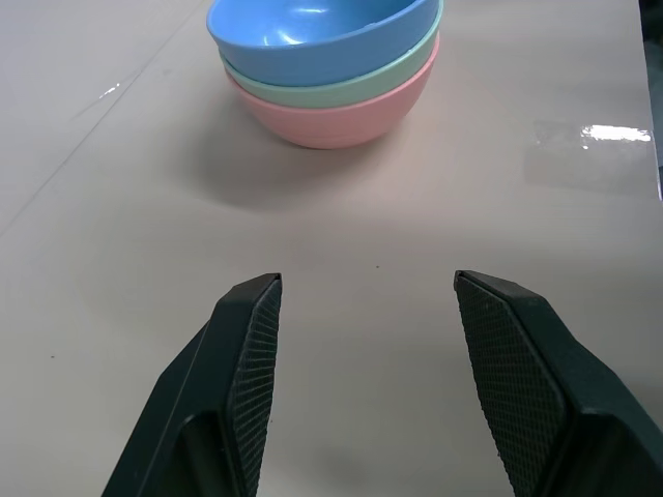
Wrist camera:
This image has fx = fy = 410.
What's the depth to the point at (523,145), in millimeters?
Roughly 257 mm
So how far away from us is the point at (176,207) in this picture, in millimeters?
Roughly 263 mm
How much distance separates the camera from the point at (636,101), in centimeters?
Roughly 26.8 cm
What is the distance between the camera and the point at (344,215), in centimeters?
Roughly 24.2 cm
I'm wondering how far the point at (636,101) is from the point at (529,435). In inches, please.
Roughly 11.6 in
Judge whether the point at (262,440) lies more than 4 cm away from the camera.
Yes
